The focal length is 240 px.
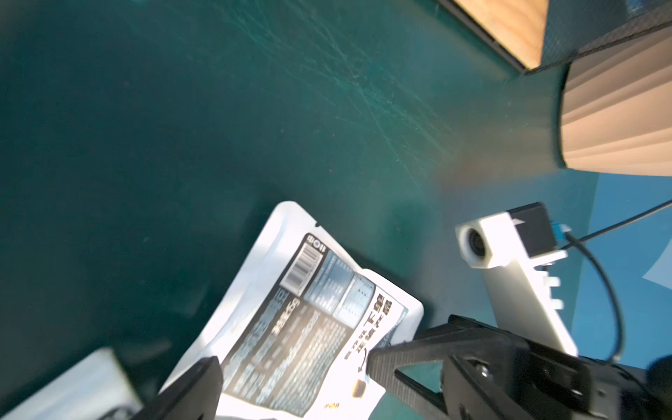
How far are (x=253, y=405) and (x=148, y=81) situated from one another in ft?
0.45

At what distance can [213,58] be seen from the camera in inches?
3.55

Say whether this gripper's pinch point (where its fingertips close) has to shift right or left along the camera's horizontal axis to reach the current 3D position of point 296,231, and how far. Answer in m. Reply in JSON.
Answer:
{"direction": "left", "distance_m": 0.018}

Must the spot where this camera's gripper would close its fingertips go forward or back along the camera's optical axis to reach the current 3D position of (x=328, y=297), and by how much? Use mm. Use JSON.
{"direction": "forward", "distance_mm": 33}

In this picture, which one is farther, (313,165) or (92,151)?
(313,165)

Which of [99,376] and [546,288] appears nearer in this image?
[99,376]

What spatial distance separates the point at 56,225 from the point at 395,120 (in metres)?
0.15

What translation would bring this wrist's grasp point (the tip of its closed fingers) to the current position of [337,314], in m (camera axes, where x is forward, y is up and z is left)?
(0.038, -0.001, -0.002)

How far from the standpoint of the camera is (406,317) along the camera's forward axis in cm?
16.5

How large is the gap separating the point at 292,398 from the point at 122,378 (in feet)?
0.25

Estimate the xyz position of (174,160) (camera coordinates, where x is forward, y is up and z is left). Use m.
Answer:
(0.088, 0.020, 0.059)

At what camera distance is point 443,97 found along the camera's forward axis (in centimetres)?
16.5

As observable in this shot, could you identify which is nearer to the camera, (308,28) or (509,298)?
(308,28)

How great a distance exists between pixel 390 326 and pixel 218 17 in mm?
174

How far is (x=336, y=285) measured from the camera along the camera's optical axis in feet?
0.43

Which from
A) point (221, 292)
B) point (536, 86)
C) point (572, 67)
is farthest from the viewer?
point (572, 67)

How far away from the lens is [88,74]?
0.07 m

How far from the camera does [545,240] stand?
0.13 m

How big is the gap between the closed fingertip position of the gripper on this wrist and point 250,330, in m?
0.04

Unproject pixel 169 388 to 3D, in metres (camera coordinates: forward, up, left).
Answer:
(0.076, -0.052, 0.054)

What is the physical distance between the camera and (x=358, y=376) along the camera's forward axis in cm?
14.5

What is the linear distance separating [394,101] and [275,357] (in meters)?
0.15

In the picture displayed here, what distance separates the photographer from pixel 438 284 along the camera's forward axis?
0.626 ft

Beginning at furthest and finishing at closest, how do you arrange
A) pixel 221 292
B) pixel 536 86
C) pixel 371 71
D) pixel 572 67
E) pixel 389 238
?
1. pixel 572 67
2. pixel 536 86
3. pixel 389 238
4. pixel 371 71
5. pixel 221 292

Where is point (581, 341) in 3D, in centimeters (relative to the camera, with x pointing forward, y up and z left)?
(48.4, -23.9, -51.4)

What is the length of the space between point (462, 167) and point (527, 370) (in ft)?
0.43

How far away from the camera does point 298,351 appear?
0.12 m
